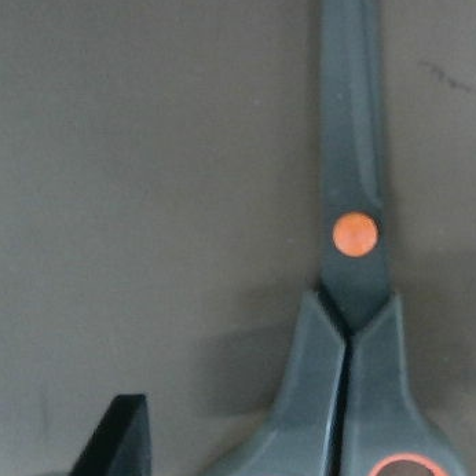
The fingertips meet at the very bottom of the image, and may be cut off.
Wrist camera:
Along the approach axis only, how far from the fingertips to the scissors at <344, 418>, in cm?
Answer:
About 0.6 cm, forward only.
